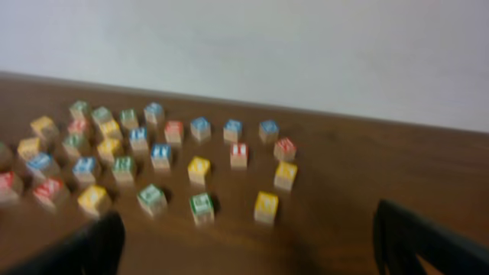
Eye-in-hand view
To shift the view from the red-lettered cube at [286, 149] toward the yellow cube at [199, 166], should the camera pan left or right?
left
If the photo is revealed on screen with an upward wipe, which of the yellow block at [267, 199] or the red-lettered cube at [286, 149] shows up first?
the yellow block
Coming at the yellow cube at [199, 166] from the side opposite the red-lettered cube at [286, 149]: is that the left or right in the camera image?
left
